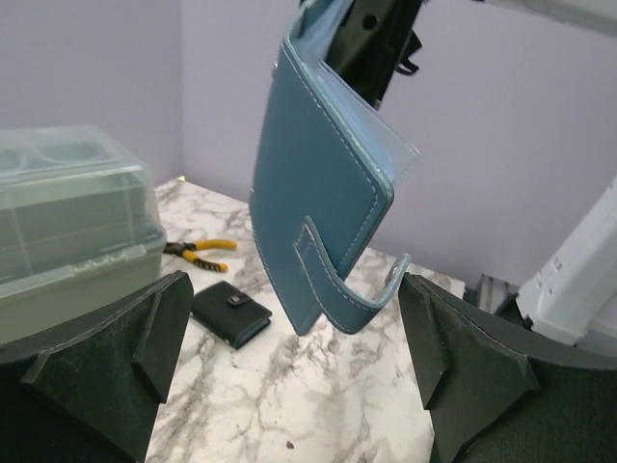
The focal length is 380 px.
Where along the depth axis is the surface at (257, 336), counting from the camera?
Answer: 53.0 centimetres
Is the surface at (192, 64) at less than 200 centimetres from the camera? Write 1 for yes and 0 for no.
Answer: 1
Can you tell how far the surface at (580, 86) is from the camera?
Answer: 55.8 centimetres
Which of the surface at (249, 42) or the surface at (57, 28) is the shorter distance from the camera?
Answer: the surface at (57, 28)
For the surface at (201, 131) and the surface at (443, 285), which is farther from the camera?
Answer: the surface at (201, 131)
